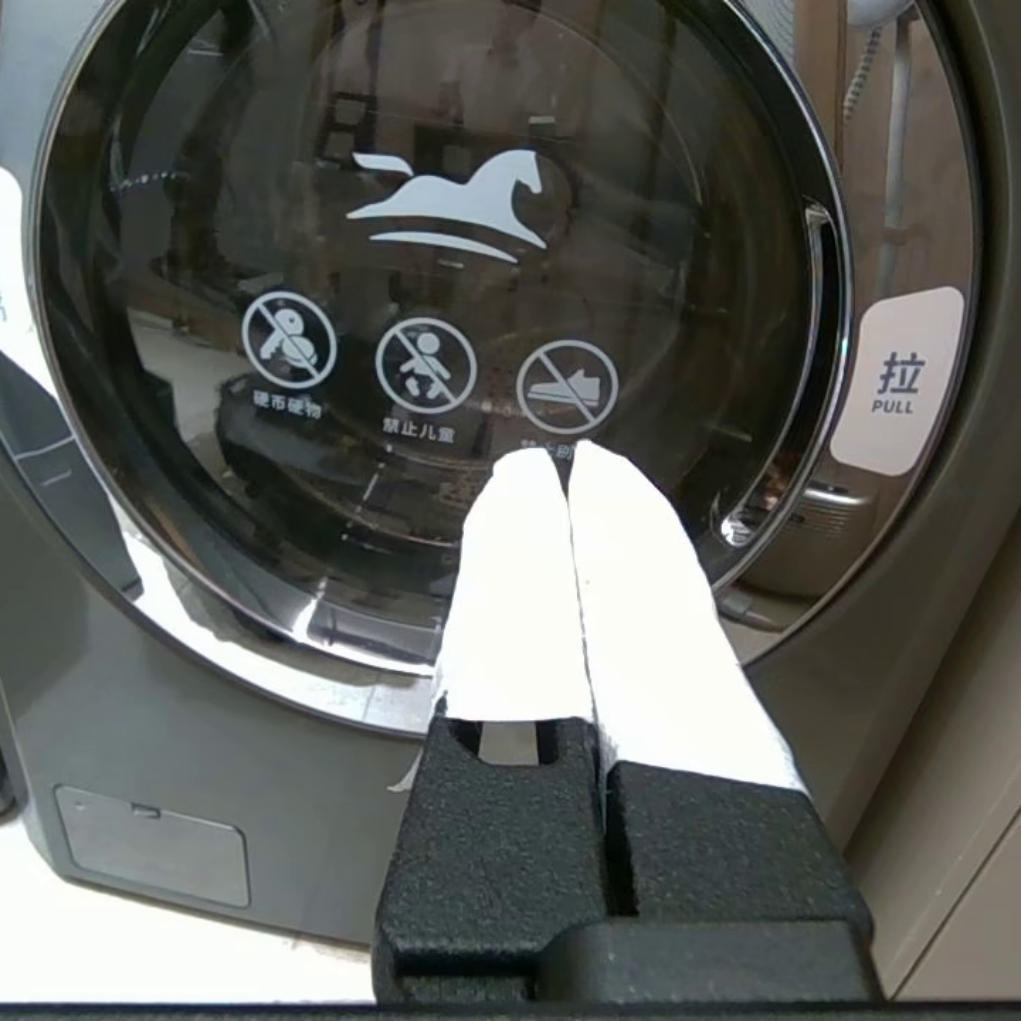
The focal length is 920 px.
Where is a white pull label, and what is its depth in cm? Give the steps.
Pixel: (911, 331)
Endpoints: (876, 473), (921, 293)
Apparent size = sqrt((921 - 876)**2 + (473 - 293)**2) = 186 px
Physical size ~ 9.4 cm
Depth = focal length * physical size / apparent size = 920 * 9.4 / 186 = 46.5 cm
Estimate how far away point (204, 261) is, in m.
0.473
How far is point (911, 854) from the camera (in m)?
0.676
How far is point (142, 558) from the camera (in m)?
0.570
